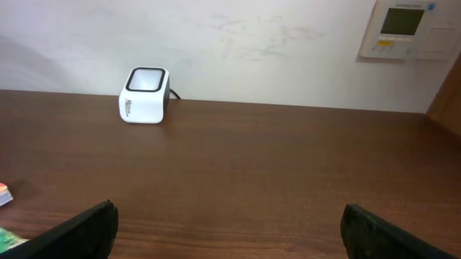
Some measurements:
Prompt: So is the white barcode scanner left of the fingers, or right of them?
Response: Left.

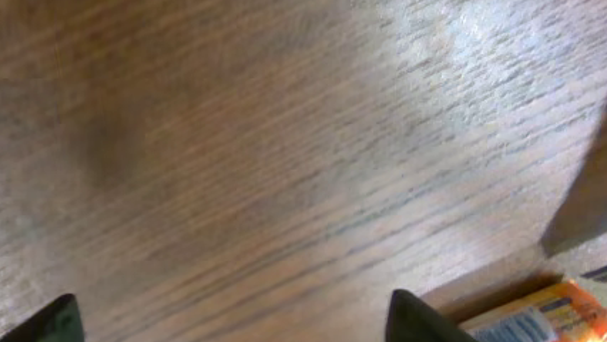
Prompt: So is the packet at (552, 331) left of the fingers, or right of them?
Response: Right.

